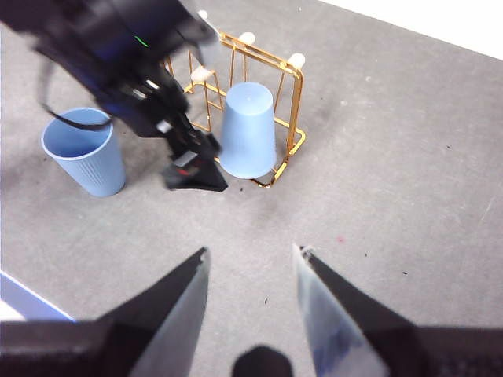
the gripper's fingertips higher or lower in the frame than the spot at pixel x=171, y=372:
higher
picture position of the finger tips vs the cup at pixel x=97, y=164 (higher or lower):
lower
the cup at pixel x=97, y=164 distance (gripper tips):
14.7 inches
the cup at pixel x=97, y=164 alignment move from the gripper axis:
left by 7.7 inches, then down by 2.3 inches
